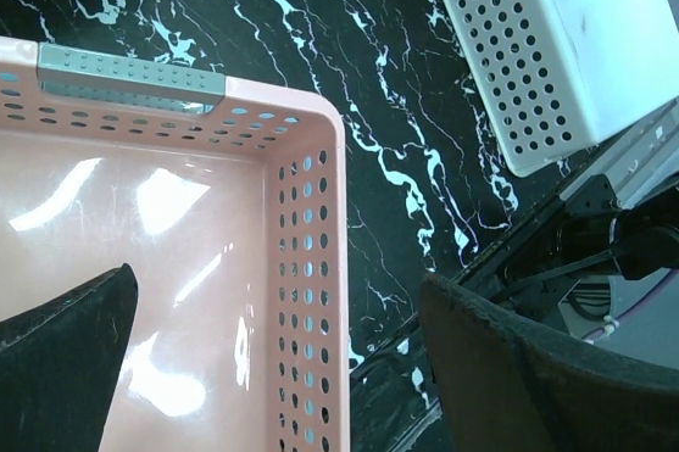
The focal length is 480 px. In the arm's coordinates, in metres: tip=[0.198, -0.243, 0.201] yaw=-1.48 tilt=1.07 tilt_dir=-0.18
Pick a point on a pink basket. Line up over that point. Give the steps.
Pink basket: pixel (38, 188)
Where the gripper would land: (164, 282)
Error right in the picture ≈ -0.073 m
Error up in the picture ≈ 0.051 m
Picture right, in the arm's axes = (cos(yaw), sin(yaw)) = (cos(-1.48), sin(-1.48)) = (0.091, -0.996)
Picture up, in the arm's axes = (-sin(yaw), cos(yaw)) = (0.996, 0.091)
Move = error right × picture right + error up × picture up = -0.073 × (0.091, -0.996) + 0.051 × (0.996, 0.091) = (0.044, 0.077) m
Goal = tip + move = (0.198, -0.243) + (0.044, 0.077) = (0.242, -0.166) m
Distance to move = √(0.044² + 0.077²) = 0.089 m
Lined up to begin with (within 0.02 m)? 0.089 ≥ 0.02, so no
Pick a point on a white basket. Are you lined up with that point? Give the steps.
White basket: pixel (558, 7)
Where the gripper would land: (164, 282)
Error right in the picture ≈ 0.301 m
Error up in the picture ≈ 0.226 m
Picture right, in the arm's axes = (cos(yaw), sin(yaw)) = (cos(-1.48), sin(-1.48)) = (0.091, -0.996)
Picture up, in the arm's axes = (-sin(yaw), cos(yaw)) = (0.996, 0.091)
Move = error right × picture right + error up × picture up = 0.301 × (0.091, -0.996) + 0.226 × (0.996, 0.091) = (0.252, -0.279) m
Goal = tip + move = (0.198, -0.243) + (0.252, -0.279) = (0.450, -0.522) m
Distance to move = √(0.252² + (-0.279)²) = 0.376 m
Lined up (within 0.02 m)? 0.376 ≥ 0.02, so no
